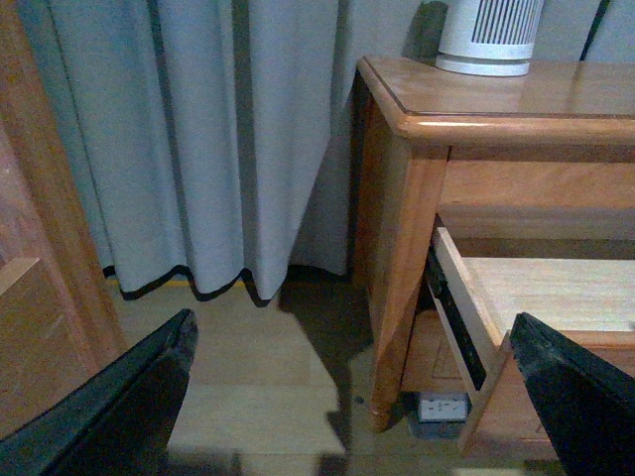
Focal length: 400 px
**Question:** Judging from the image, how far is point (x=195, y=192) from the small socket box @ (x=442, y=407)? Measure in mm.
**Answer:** About 564 millimeters.

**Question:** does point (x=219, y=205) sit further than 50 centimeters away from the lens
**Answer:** Yes.

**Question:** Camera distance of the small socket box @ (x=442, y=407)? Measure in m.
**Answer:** About 0.632 meters.

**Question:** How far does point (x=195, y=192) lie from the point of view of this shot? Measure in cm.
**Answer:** About 73.3 centimeters.

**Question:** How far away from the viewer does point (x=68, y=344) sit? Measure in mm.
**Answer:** About 445 millimeters.

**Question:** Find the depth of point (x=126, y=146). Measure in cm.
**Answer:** About 69.7 centimeters.

